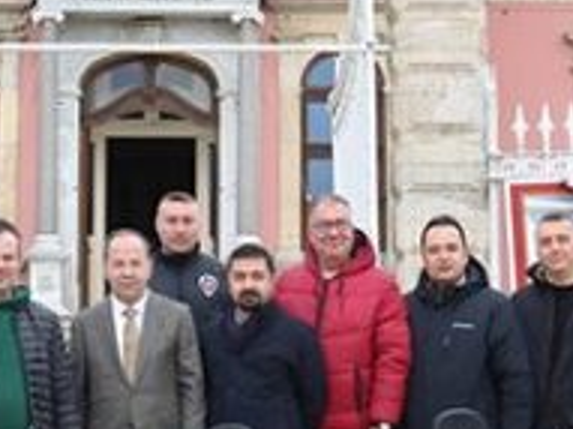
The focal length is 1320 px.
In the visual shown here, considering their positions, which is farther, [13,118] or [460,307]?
[13,118]

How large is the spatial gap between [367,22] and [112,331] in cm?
396

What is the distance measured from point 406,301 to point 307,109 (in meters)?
14.6

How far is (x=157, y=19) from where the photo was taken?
61.6 ft

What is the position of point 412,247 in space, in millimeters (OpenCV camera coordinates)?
(763, 212, 8237)

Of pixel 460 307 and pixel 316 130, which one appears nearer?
pixel 460 307

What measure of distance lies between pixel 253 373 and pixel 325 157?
14.9 metres

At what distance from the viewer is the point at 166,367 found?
16.2 ft

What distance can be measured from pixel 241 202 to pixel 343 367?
1417 centimetres

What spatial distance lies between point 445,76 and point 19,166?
1187 cm

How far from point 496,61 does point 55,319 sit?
1715cm

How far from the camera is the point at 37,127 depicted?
19.3m

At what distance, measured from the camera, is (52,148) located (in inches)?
753

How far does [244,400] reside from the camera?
5.02 meters

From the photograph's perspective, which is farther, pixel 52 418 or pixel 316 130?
pixel 316 130

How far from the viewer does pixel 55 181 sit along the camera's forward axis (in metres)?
19.1

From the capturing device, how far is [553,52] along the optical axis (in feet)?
70.7

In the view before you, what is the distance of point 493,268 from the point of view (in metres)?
8.59

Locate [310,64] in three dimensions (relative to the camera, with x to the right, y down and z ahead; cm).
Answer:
(32, -220, 1990)

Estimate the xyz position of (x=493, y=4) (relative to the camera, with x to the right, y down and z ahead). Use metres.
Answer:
(3.20, -3.26, 21.45)

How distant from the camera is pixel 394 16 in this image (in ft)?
27.7
